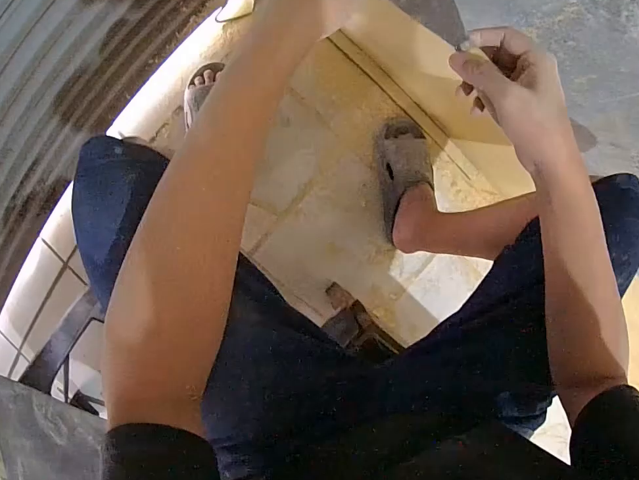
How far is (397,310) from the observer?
86.8 centimetres

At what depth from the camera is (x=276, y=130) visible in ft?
2.539

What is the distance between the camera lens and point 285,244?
0.819 metres

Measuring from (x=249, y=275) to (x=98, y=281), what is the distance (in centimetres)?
13.9

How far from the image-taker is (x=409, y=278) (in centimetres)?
87.0

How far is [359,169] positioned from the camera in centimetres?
80.8

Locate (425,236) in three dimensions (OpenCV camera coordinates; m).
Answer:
(0.200, -0.006, 0.749)

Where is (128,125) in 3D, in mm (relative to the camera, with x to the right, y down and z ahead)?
(-383, -215, 712)

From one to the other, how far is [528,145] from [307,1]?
20.0 centimetres

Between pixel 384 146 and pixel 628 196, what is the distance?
0.480 m

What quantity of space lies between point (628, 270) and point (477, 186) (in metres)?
0.525

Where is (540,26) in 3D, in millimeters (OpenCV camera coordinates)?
(234, -230, 345)

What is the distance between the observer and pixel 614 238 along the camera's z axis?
35.1 cm

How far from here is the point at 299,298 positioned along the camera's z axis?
2.731 feet

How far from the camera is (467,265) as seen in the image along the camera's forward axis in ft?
2.902

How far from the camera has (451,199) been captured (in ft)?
2.860

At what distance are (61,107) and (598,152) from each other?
78.9cm
